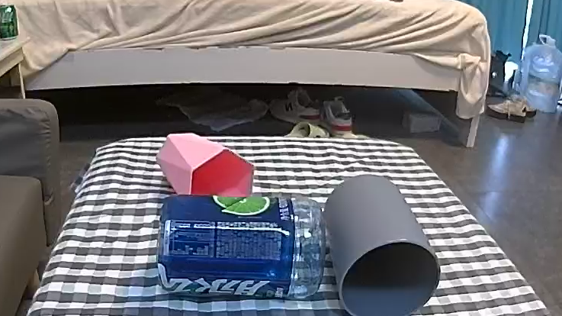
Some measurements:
**How far is the blue-labelled plastic bottle from me, looking through this camera? Measure in cm. Digits only.**
29.9

**How far is the red-pink box located at [197, 166] from the blue-labelled plastic bottle located at [248, 245]? Measure in cm. Digits only.**
11.1

**Let's figure out how wide the blue-labelled plastic bottle is. Measure in cm. Digits only.**
6.8

**real length of the blue-labelled plastic bottle? Measure in cm. Digits only.**
11.1

**how far away is the red-pink box from the camera in this shot
Measure in cm. Digits only.**
38.7

